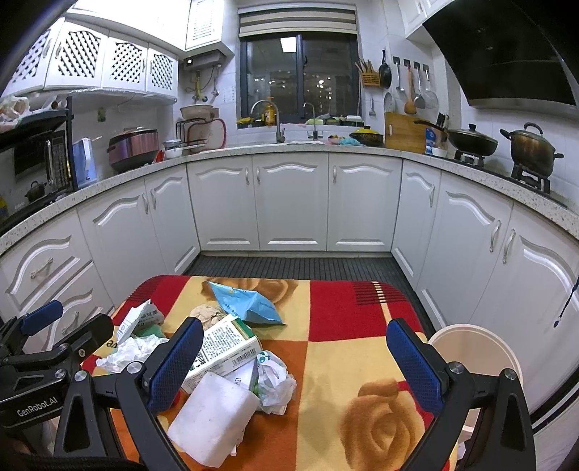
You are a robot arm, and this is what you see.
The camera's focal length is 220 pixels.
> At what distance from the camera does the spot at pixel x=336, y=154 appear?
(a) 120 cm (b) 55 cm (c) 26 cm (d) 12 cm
(a) 120 cm
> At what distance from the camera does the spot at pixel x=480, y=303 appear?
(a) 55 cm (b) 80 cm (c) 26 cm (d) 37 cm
(a) 55 cm
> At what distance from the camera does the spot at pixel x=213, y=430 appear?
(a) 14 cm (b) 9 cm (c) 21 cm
(a) 14 cm
